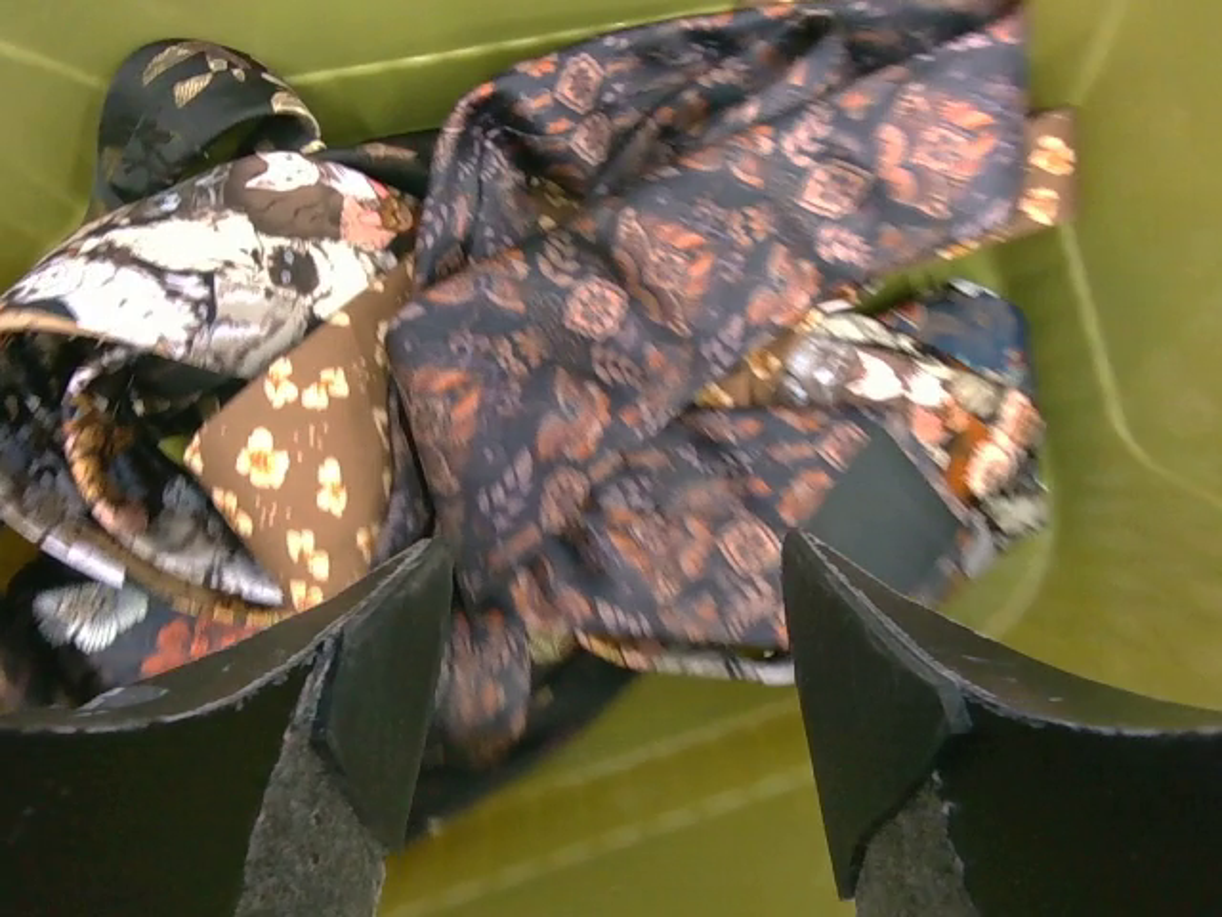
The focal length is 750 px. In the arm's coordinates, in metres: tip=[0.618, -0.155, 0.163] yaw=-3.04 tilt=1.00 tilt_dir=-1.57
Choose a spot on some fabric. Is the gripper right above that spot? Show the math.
Fabric: at (489, 344)
Spot straight below the gripper: (584, 552)
Error right in the picture ≈ -0.026 m
Error up in the picture ≈ 0.052 m
Picture right, in the arm's axes = (cos(yaw), sin(yaw)) = (cos(-3.04), sin(-3.04)) = (-0.995, -0.101)
Picture up, in the arm's axes = (-sin(yaw), cos(yaw)) = (0.101, -0.995)
Move = error right * picture right + error up * picture up = -0.026 * (-0.995, -0.101) + 0.052 * (0.101, -0.995) = (0.031, -0.049) m
New position = tip + move = (0.618, -0.155) + (0.031, -0.049) = (0.649, -0.204) m
Distance to move = sqrt(0.031^2 + (-0.049)^2) = 0.058 m
Lined up (within 0.02 m)? 0.058 >= 0.02, so no
